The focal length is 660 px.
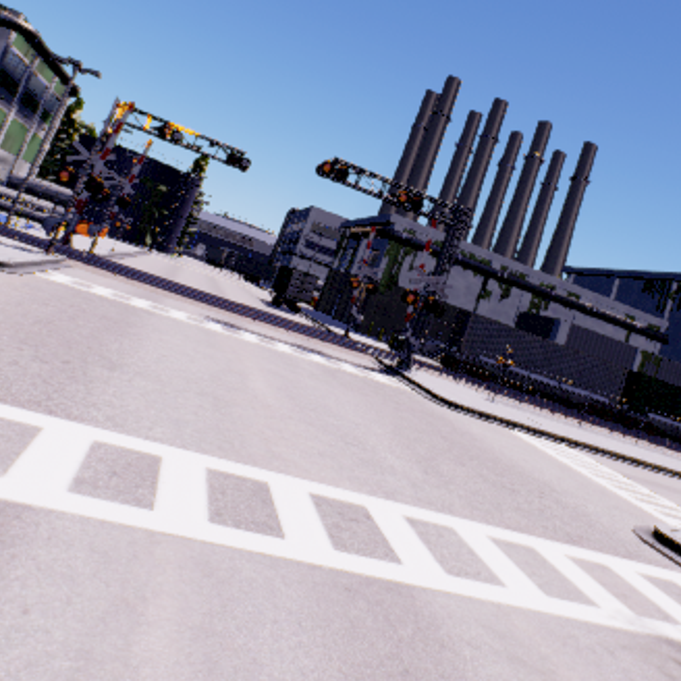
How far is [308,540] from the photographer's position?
801 cm

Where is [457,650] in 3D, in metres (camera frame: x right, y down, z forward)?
(1.12, 2.71, 6.50)

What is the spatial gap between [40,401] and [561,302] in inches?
2230

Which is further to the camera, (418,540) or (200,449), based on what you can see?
(200,449)

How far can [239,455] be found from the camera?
10468mm

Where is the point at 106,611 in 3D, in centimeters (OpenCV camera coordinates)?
(-159, 184, 548)

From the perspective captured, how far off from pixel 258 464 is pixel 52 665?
18.5 feet

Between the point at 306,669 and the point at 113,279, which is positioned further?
the point at 113,279

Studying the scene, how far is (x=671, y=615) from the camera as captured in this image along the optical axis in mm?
9416

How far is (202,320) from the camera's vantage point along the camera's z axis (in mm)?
27476

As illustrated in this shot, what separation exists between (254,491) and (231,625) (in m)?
3.35

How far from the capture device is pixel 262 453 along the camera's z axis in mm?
10976

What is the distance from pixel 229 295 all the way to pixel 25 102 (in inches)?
1190

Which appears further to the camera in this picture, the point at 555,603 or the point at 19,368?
the point at 19,368

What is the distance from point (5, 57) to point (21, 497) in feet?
186

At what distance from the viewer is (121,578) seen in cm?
601

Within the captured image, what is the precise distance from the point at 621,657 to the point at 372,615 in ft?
9.69

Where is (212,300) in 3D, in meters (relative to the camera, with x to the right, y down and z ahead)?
(-6.39, -2.39, 36.15)

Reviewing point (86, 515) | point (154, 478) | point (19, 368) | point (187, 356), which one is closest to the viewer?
point (86, 515)

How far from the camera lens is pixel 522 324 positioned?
59.9 metres

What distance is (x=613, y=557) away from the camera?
11.5 meters

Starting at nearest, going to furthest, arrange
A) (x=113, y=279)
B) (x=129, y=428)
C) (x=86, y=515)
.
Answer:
(x=86, y=515) → (x=129, y=428) → (x=113, y=279)

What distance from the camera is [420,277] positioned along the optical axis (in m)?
33.0
